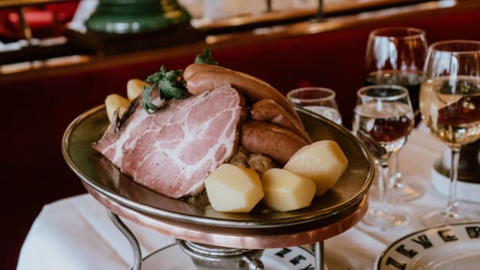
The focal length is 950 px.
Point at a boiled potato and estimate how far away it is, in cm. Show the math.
Position in the image: (319, 163)
Edge pixels: (286, 163), (346, 164)
Apparent size = sqrt((346 - 286)^2 + (164 - 163)^2) = 60 px
True size: about 6.0 cm
Distance = focal length * true size / apparent size = 950 * 6.0 / 60 = 95.0 cm
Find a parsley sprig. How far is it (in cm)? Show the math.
Position in the image: (169, 84)
Edge pixels: (142, 103), (211, 54)
Apparent size = sqrt((211 - 142)^2 + (103 - 54)^2) = 85 px
True size: about 9.4 cm
Distance = focal length * true size / apparent size = 950 * 9.4 / 85 = 105.1 cm
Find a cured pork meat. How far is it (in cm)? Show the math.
Position in the image: (175, 141)
Edge pixels: (111, 160), (243, 118)
Apparent size = sqrt((243 - 111)^2 + (160 - 118)^2) = 139 px
True size: about 14.9 cm
Distance = focal length * true size / apparent size = 950 * 14.9 / 139 = 101.8 cm
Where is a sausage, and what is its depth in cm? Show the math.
Position in the image: (237, 80)
Edge pixels: (184, 70), (298, 116)
Apparent size = sqrt((298 - 184)^2 + (116 - 70)^2) = 123 px
True size: about 13.3 cm
Distance = focal length * true size / apparent size = 950 * 13.3 / 123 = 102.7 cm
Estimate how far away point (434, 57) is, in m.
1.24
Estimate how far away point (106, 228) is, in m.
1.26
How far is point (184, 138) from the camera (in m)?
1.02
